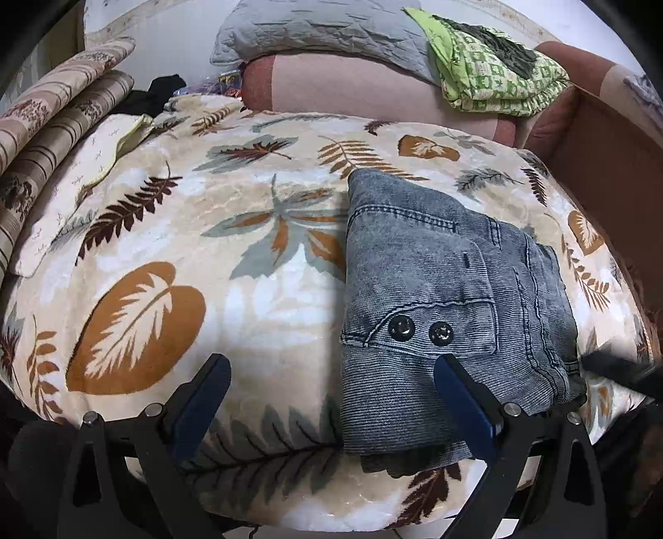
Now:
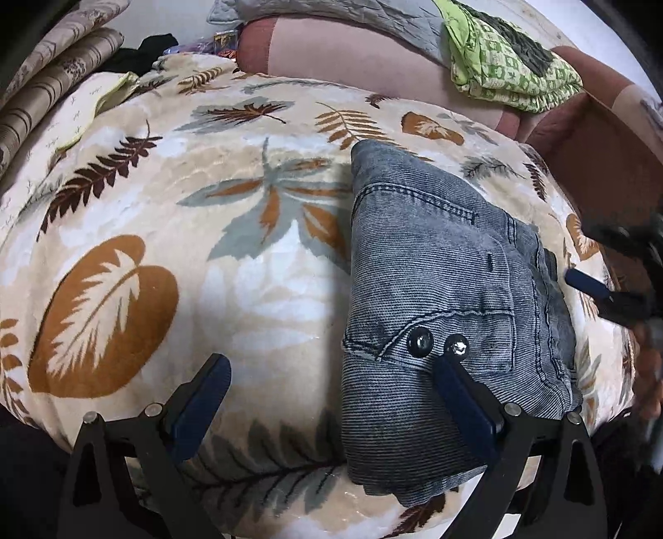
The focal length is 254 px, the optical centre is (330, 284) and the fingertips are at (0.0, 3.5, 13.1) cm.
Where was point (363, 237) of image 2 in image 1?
[353, 251]
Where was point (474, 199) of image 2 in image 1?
[453, 210]
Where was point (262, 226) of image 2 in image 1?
[274, 250]
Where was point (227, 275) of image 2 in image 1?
[246, 290]
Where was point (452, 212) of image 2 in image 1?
[433, 224]
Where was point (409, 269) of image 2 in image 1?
[389, 271]
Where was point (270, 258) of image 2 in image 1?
[281, 276]
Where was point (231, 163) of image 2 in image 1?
[245, 198]
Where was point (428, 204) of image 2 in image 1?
[410, 219]
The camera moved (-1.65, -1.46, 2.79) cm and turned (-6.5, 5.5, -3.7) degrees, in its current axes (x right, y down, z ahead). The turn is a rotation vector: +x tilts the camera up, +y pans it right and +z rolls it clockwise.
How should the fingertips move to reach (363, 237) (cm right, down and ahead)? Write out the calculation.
Match in image 1: (353, 251)
Lens distortion: small
Corrected for the turn = (353, 251) rotated by (6.5, -5.5, 3.7) degrees = (332, 222)
Disparity in x = 332 - 363 = -31 px
Pixels from centre = 332 - 330 = 2 px
Depth = (focal length · move right - pixels from centre · move ahead) / disparity = (254 · (-1.65) - 2 · 2.79) / (-31) = (-419.1 - 5.58) / (-31) = -424.68 / (-31) = 13.7 cm
Right of the camera = (x - centre x) · depth / focal length = (363 - 330) · 13.7 / 254 = 1.8 cm
Down from the camera = (y - centre y) · depth / focal length = (237 - 284) · 13.7 / 254 = -2.5 cm
From the fingertips = (right, down, depth) - fingertips = (1.8, -2.5, 13.7) - (0.0, 3.5, 13.1) = (1.8, -6.0, 0.6) cm
Would closing now pinch that exact spot? no
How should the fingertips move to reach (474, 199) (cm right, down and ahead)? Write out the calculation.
Match in image 1: (453, 210)
Lens distortion: too large to triangulate
Estimated depth ≈ 16.4 cm
Right of the camera ≈ 11.0 cm
Down from the camera ≈ -6.5 cm
From the fingertips = (right, down, depth) - fingertips = (11.0, -6.5, 16.4) - (0.0, 3.5, 13.1) = (11.0, -10.0, 3.3) cm
Would closing now pinch that exact spot? no
